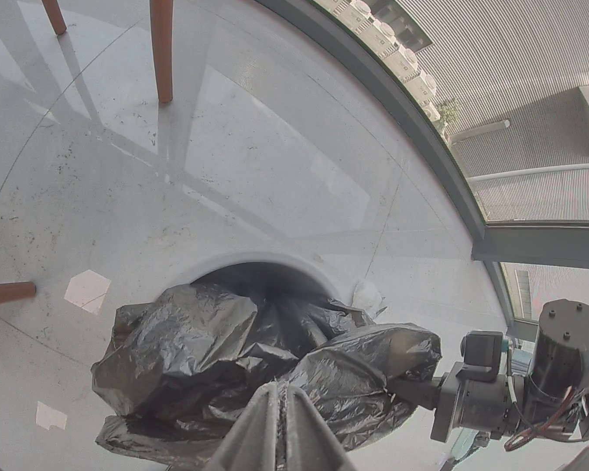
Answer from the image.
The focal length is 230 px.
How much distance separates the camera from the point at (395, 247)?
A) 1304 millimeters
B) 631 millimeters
B

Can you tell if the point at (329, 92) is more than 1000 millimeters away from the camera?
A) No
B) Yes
A

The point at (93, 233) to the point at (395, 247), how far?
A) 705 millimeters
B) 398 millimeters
A

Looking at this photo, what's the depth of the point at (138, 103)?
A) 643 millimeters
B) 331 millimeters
B

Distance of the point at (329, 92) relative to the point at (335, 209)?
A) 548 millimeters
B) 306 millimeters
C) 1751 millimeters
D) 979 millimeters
B

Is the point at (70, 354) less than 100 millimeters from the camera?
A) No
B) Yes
A

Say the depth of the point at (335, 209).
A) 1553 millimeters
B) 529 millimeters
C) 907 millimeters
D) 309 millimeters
B

